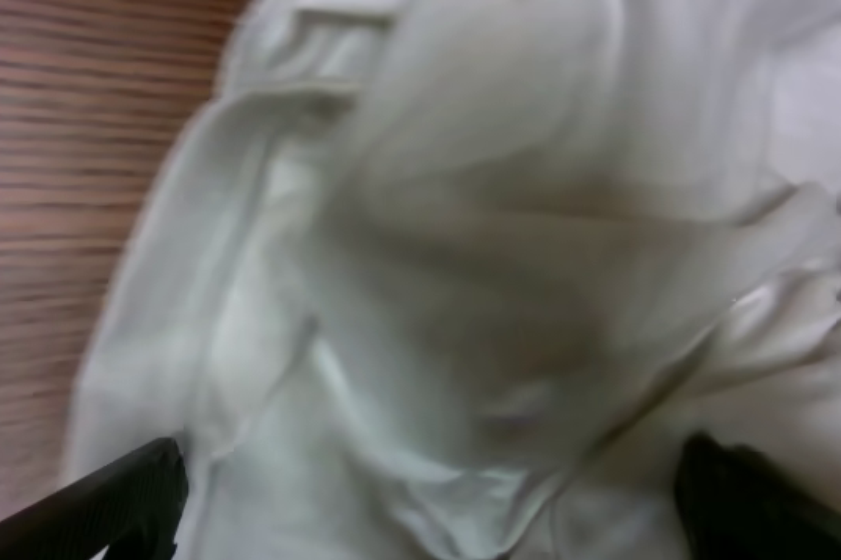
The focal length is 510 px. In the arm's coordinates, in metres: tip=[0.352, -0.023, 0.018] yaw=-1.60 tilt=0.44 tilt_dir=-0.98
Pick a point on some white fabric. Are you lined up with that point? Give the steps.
White fabric: at (488, 253)
Spot straight below the gripper: (395, 413)
Error right in the image ≈ 0.018 m
Error up in the image ≈ 0.037 m
Image right, in the arm's axes = (cos(yaw), sin(yaw)) = (cos(-1.60), sin(-1.60)) = (-0.029, -1.000)
Image up, in the arm's axes = (-sin(yaw), cos(yaw)) = (1.000, -0.029)
Move = error right × image right + error up × image up = 0.018 × (-0.029, -1.000) + 0.037 × (1.000, -0.029) = (0.036, -0.019) m
Target = tip + move = (0.352, -0.023) + (0.036, -0.019) = (0.388, -0.042) m
Length of the move = √(0.036² + (-0.019)²) = 0.041 m
Lined up (within 0.02 m)? 0.041 ≥ 0.02, so no
